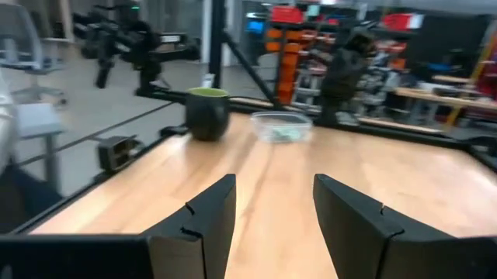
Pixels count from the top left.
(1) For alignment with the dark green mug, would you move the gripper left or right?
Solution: left
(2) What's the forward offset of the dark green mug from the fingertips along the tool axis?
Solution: 413 millimetres
